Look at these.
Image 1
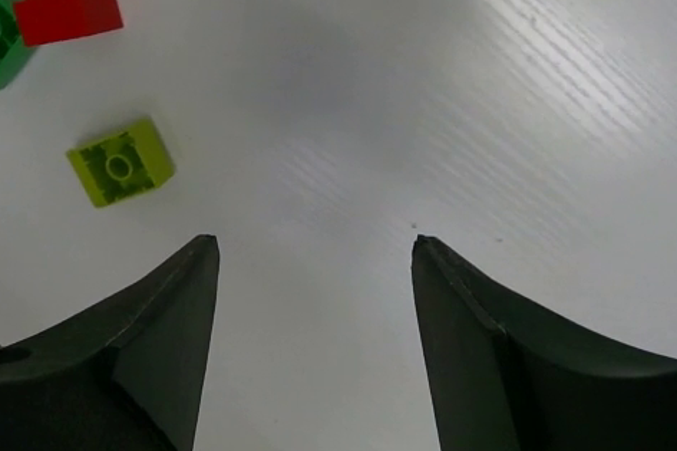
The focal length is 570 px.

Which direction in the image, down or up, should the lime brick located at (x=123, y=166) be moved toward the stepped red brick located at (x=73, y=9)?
up

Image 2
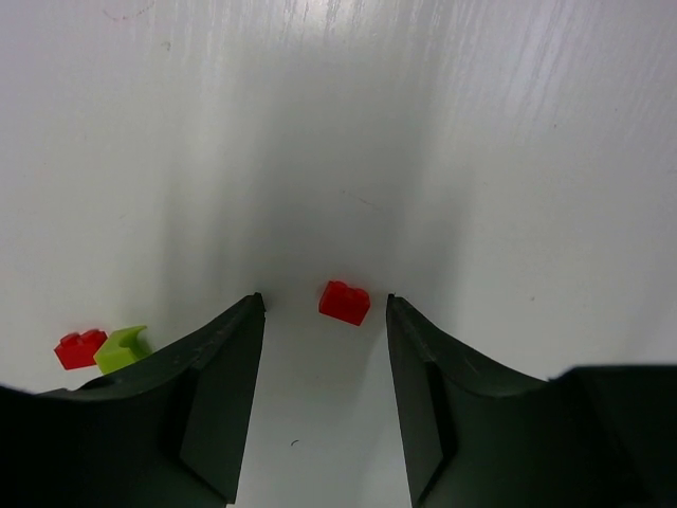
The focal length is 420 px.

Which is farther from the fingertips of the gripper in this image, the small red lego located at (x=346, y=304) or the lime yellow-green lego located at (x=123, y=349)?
the lime yellow-green lego

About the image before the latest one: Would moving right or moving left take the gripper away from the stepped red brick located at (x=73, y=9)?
right

